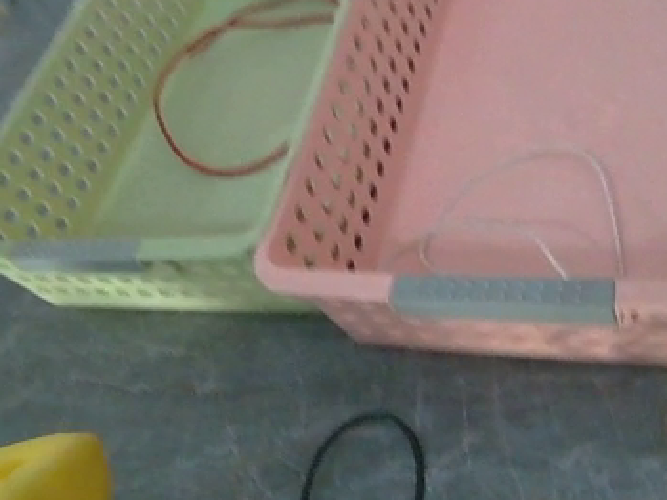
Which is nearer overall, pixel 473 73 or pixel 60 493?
pixel 60 493

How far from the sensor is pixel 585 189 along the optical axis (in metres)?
0.350

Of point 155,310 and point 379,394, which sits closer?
point 379,394

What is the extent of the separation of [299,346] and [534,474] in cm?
13.4

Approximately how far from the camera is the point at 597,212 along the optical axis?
13.38 inches

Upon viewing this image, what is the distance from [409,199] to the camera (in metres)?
0.393

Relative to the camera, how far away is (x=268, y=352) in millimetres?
387

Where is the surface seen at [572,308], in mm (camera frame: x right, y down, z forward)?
(77, 19, 235)

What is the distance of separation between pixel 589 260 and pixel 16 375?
32.9cm

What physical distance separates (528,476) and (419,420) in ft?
0.177

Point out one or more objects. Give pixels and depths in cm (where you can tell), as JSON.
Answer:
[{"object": "white cable", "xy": [553, 151]}, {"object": "pink basket", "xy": [352, 102], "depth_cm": 36.7}]

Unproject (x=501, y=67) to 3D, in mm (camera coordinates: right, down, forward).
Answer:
(96, -104, 415)

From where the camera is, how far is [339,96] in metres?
0.356

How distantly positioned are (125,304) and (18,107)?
133 mm

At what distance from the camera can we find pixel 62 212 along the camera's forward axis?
474 mm

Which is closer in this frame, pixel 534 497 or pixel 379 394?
pixel 534 497

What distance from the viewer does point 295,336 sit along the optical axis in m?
0.385

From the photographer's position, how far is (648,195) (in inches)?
13.08
